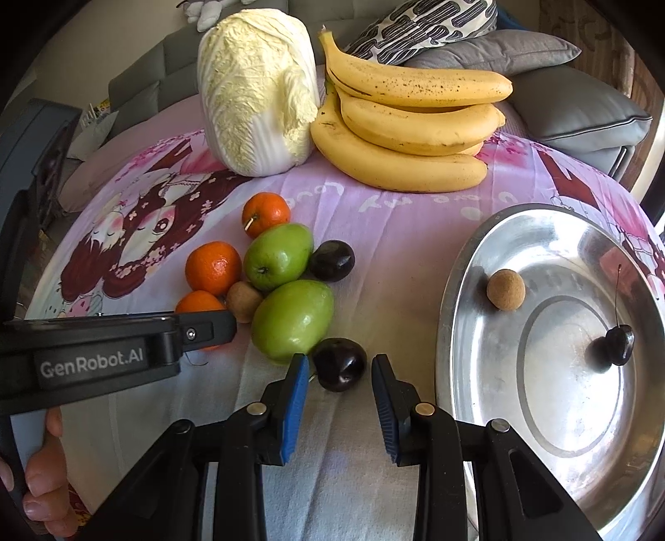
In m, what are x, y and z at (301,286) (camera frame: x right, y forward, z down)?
(-0.019, 0.137, -0.004)

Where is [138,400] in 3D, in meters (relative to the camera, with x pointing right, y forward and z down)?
(-0.143, 0.131, 0.077)

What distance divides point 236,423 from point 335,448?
6.5cm

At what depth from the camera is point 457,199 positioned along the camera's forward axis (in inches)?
7.58

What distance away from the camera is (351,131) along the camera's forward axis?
190 mm

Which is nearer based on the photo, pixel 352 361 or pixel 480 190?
pixel 352 361

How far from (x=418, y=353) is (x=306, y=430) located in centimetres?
7.2

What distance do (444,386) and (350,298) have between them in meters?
0.080

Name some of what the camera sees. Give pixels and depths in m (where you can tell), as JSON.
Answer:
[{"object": "napa cabbage", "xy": [256, 92], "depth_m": 0.139}, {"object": "small brown fruit", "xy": [506, 289], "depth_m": 0.125}, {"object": "dark plum", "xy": [340, 364], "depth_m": 0.120}, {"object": "steel tray", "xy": [470, 258], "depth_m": 0.123}, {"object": "cherry", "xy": [619, 339]}]

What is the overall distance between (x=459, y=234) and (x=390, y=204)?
61 millimetres

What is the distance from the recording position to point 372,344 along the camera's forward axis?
0.457 feet

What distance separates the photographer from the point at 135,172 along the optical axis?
323 millimetres

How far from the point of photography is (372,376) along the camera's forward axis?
0.358ft

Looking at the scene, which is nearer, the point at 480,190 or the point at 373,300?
the point at 373,300

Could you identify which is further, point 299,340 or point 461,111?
point 461,111

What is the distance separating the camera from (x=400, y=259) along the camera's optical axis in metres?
0.165

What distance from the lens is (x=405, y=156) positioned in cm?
18.8

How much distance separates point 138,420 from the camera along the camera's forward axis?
123 millimetres
